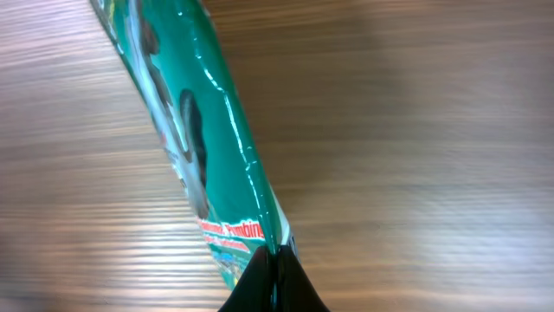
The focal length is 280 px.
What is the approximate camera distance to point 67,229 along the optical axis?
0.867 feet

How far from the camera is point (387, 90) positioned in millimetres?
202

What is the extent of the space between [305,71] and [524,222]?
208mm

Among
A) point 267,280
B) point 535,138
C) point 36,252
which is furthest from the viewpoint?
point 36,252

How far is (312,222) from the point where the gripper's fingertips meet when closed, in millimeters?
147

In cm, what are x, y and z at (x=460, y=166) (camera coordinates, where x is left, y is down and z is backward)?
(-14.2, 0.9, -21.2)

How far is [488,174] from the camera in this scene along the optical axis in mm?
211

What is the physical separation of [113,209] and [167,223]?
0.051 meters

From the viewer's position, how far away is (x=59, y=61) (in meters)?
0.220

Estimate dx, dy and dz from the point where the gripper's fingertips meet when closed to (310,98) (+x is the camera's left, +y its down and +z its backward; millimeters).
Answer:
(-27, -77, -114)

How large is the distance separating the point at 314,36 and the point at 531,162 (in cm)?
18.4

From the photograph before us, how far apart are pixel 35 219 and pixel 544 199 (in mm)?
438

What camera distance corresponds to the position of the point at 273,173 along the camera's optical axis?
228 mm

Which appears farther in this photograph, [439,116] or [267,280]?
[439,116]

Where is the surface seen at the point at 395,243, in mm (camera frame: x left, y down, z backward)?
(-101, 75, -235)

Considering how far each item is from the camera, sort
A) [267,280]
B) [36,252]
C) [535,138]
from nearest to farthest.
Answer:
[267,280] < [535,138] < [36,252]

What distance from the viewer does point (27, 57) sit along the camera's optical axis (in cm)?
22.2

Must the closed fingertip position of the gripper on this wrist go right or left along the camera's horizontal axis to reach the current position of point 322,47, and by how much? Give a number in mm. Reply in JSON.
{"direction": "right", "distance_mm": 34}

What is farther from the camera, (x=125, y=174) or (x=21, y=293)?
(x=21, y=293)

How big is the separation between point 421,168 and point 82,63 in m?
0.277

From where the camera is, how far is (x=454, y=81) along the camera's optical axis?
0.196 meters

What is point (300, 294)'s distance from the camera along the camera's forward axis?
6.1 cm

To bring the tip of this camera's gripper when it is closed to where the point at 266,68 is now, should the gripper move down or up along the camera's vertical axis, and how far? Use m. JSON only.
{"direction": "up", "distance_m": 0.098}

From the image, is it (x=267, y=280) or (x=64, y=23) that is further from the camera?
(x=64, y=23)

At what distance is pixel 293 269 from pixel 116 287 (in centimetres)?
28.1

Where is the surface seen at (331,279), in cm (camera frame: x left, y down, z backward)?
(-5.1, 11.1, -25.1)

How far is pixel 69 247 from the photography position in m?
0.270
